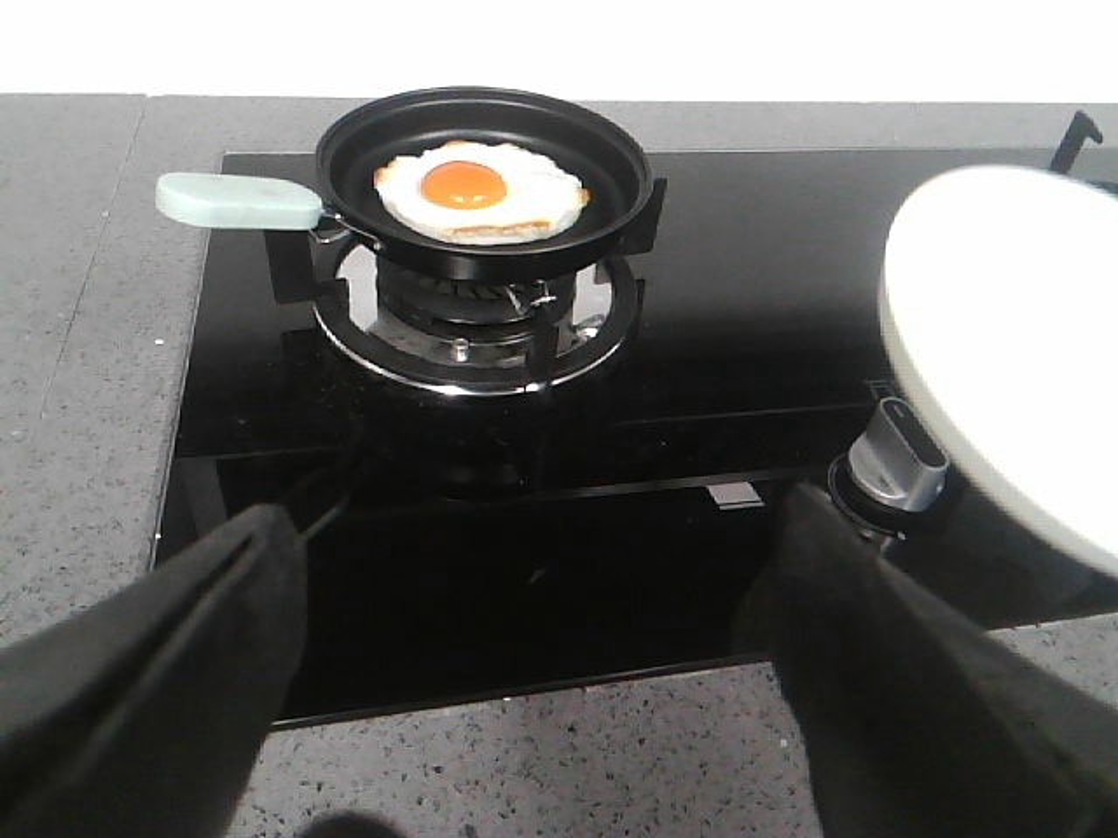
- What is the length of the pale green handle at its widest or tallest, whichever is longer (meters)?
- about 0.062 m
- Of the pale green handle and the egg, which one is farther from the camera?
- the egg
